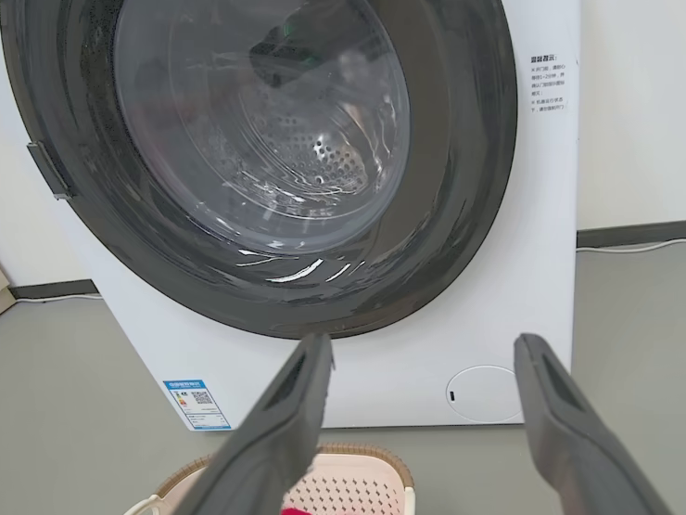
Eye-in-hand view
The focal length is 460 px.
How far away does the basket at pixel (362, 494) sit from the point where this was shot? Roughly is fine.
Maybe 21 inches.
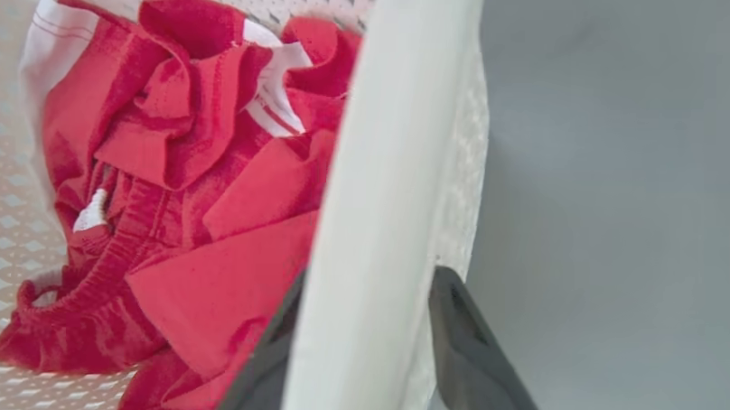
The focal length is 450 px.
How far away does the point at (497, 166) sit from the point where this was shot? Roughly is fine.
Maybe 9 inches.
